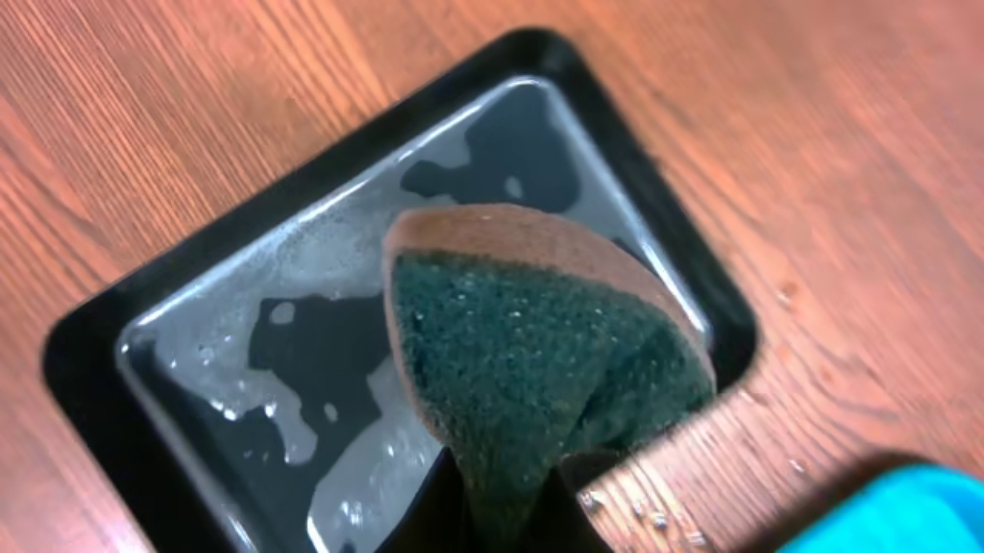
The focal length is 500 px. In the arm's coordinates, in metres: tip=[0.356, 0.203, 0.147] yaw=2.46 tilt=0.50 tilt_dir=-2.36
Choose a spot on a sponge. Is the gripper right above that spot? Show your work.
Sponge: pixel (529, 346)
Spot straight below the gripper: (473, 356)
Gap right in the picture ~ 0.005 m
Gap up in the picture ~ 0.023 m
Picture right, in the arm's axes = (cos(yaw), sin(yaw)) = (cos(2.46), sin(2.46)) = (-0.777, 0.630)
Picture up, in the arm's axes = (-sin(yaw), cos(yaw)) = (-0.630, -0.777)
Move = gap right * picture right + gap up * picture up = 0.005 * (-0.777, 0.630) + 0.023 * (-0.630, -0.777) = (-0.018, -0.015) m
New position = tip + move = (0.356, 0.203) + (-0.018, -0.015) = (0.338, 0.188) m
Length of the move = sqrt((-0.018)**2 + (-0.015)**2) = 0.023 m
Lined up (within 0.02 m)? 0.023 >= 0.02, so no
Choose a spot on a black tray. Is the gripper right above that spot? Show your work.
Black tray: pixel (139, 332)
Spot straight below the gripper: (473, 356)
Gap right in the picture ~ -0.166 m
Gap up in the picture ~ 0.012 m
Picture right, in the arm's axes = (cos(yaw), sin(yaw)) = (cos(2.46), sin(2.46)) = (-0.777, 0.630)
Picture up, in the arm's axes = (-sin(yaw), cos(yaw)) = (-0.630, -0.777)
Move = gap right * picture right + gap up * picture up = -0.166 * (-0.777, 0.630) + 0.012 * (-0.630, -0.777) = (0.121, -0.114) m
New position = tip + move = (0.356, 0.203) + (0.121, -0.114) = (0.477, 0.089) m
Length of the move = sqrt(0.121**2 + (-0.114)**2) = 0.166 m
Lined up (within 0.02 m)? 0.166 >= 0.02, so no
